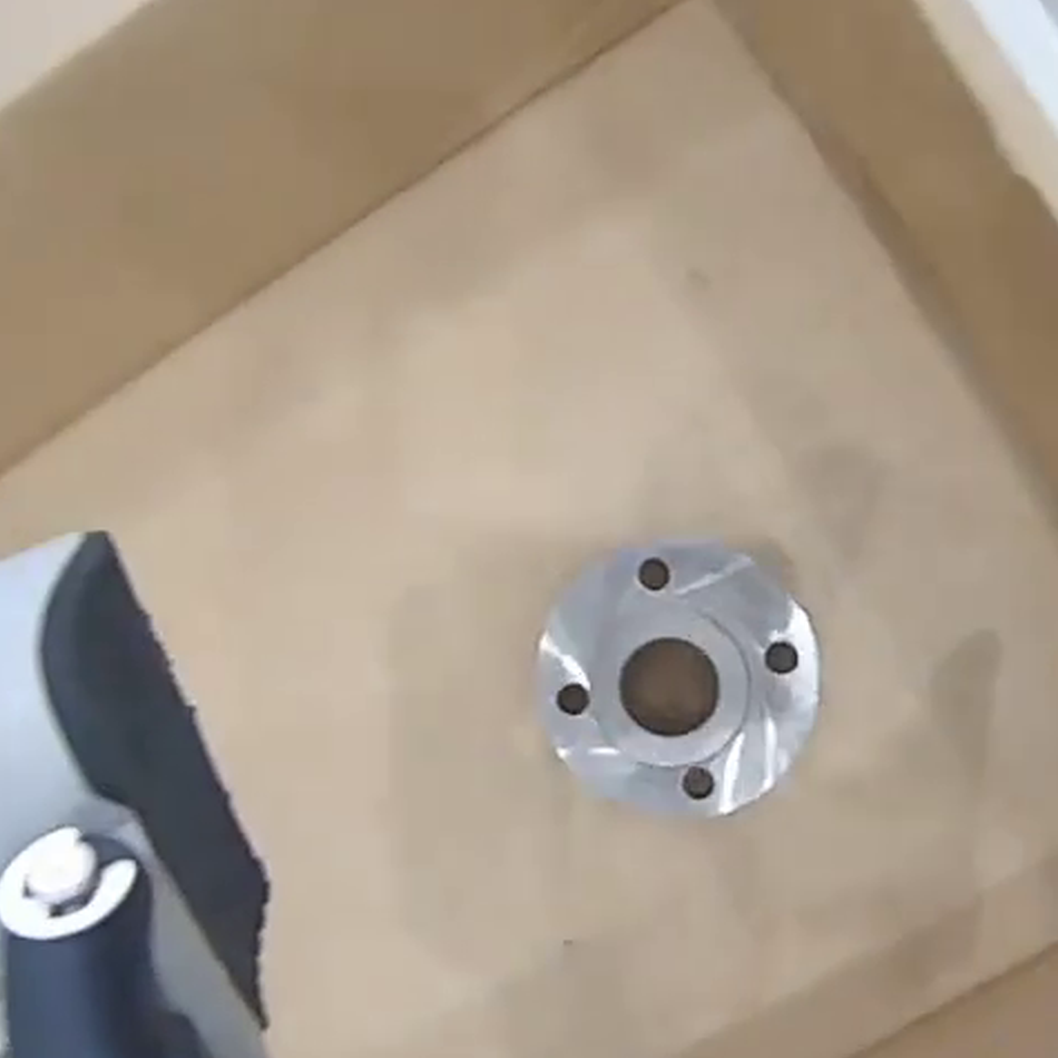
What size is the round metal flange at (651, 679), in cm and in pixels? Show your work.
Real span ≈ 5.6 cm
Endpoints: (537, 679), (818, 679)
Span in pixels = 818 - 537 = 281 px
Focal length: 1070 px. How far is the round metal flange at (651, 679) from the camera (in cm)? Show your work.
Depth = focal length * real span / span in pixels = 1070 * 5.6 / 281 = 21.3 cm
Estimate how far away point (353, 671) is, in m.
0.224
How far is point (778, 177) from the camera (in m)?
0.208
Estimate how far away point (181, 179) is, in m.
0.190
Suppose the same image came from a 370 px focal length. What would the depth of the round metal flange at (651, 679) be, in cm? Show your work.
Depth = focal length * real span / span in pixels = 370 * 5.6 / 281 = 7.4 cm
